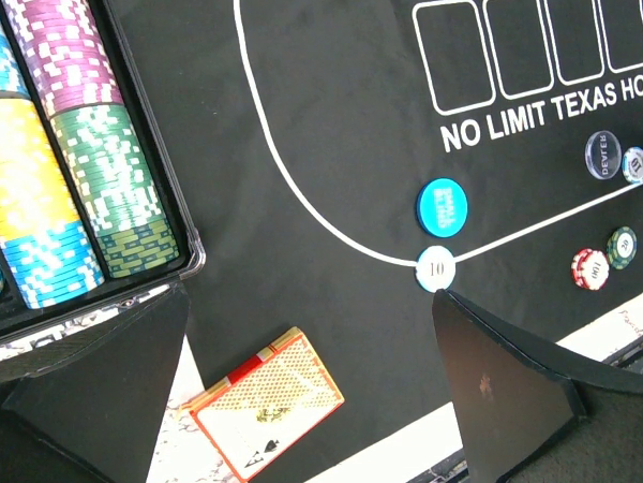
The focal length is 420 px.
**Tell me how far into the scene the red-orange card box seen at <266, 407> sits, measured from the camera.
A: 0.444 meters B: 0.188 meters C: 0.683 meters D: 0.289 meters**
D

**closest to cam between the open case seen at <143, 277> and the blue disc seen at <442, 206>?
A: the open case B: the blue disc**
A

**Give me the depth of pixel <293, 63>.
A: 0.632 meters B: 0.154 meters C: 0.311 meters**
C

